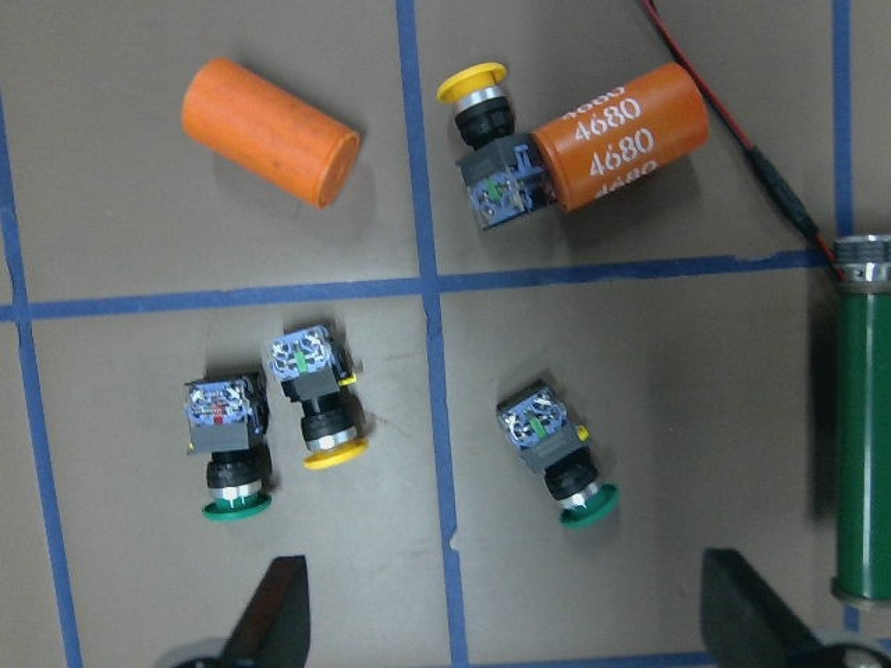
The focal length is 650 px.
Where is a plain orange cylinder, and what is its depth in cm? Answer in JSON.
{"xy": [242, 117], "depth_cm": 32.3}
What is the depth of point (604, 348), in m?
0.377
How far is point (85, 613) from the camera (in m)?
0.400
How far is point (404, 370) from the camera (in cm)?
38.1
